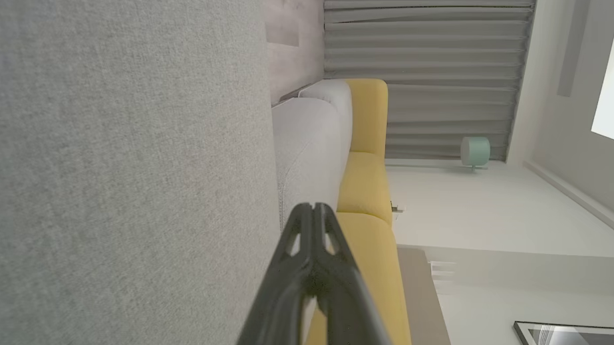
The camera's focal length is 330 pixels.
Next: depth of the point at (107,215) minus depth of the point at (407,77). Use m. -3.31 m
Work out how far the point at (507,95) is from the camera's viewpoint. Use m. 3.35 m
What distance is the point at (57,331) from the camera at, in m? 0.12 m
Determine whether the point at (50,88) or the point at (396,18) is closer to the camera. the point at (50,88)
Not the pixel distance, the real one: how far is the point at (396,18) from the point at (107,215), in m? 3.66 m
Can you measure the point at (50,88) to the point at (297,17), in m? 2.26 m
